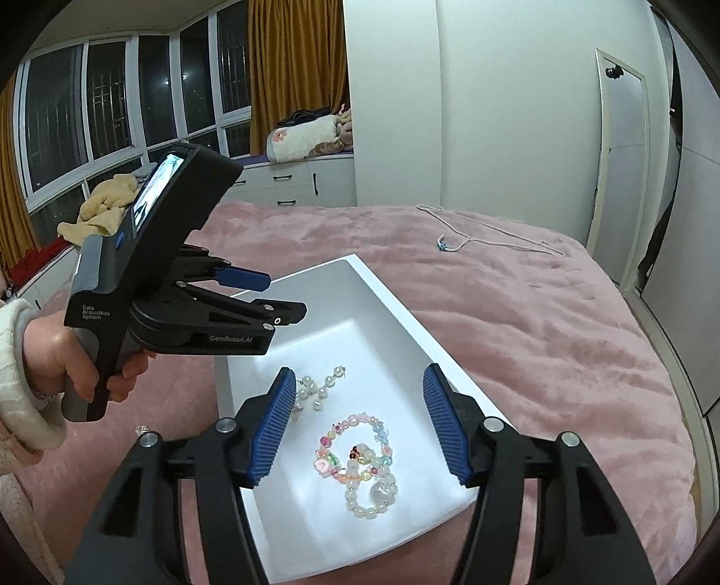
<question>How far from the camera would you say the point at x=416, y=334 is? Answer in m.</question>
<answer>0.225 m</answer>
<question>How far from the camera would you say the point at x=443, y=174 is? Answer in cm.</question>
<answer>109.5 cm</answer>
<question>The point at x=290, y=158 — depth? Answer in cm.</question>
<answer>143.7 cm</answer>
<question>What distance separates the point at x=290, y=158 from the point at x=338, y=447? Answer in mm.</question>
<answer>1586 mm</answer>
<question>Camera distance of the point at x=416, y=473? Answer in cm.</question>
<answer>21.6 cm</answer>
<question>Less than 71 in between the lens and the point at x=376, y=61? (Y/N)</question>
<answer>Y</answer>
